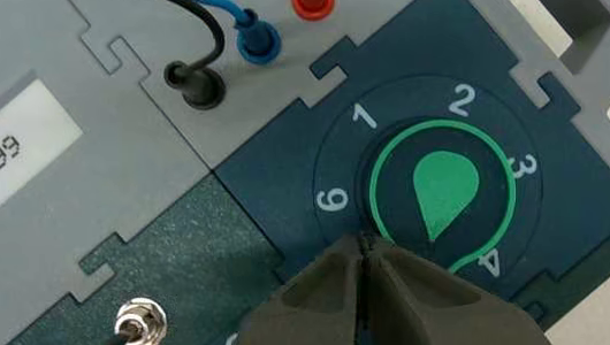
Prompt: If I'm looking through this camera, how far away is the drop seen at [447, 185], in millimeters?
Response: 130 millimeters.

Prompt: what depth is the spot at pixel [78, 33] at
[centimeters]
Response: 15.3 centimeters.

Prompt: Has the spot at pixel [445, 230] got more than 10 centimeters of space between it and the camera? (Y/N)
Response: Y.

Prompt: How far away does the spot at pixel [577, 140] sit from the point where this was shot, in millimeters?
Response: 142 millimeters.

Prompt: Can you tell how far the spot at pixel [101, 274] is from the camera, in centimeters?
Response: 15.2 centimeters.

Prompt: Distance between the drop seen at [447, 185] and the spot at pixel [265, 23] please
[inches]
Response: 2.8 inches.

